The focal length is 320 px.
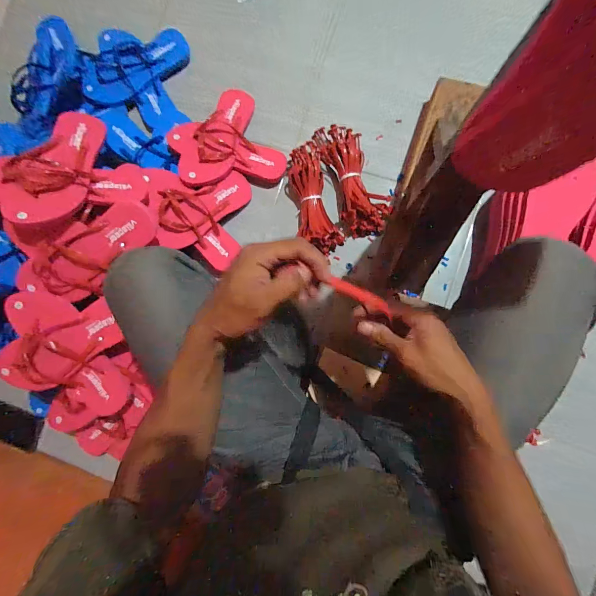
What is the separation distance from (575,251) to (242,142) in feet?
1.903

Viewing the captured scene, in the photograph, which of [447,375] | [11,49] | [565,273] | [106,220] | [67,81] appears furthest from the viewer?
[11,49]

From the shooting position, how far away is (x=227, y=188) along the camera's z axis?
2.117ft

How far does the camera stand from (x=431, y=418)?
0.383m

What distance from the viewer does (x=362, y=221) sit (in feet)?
2.033

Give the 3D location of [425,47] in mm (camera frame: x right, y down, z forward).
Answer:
(245, -480, 594)

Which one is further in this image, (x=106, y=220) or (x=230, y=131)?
(x=230, y=131)

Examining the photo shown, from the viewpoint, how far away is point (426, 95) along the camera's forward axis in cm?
62.6

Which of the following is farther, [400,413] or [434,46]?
[434,46]

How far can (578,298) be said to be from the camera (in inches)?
13.13

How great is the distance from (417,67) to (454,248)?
36.4 centimetres

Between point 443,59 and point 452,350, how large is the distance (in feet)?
1.960

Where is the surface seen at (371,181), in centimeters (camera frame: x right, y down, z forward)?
(15.4, -24.4, 65.4)

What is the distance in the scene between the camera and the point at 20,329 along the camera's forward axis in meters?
0.517

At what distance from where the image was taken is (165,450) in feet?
0.897

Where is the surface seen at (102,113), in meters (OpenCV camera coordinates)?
(-0.395, -0.374, 0.645)

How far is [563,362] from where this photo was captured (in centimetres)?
34.4

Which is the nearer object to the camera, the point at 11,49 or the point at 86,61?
the point at 86,61

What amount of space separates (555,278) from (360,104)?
0.523 metres

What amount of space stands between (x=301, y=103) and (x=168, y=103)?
29.4 centimetres

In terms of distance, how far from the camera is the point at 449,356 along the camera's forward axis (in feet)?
0.969

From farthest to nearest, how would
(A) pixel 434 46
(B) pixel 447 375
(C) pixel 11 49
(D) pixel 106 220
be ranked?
(C) pixel 11 49, (A) pixel 434 46, (D) pixel 106 220, (B) pixel 447 375

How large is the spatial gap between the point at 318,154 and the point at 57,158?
0.439 meters
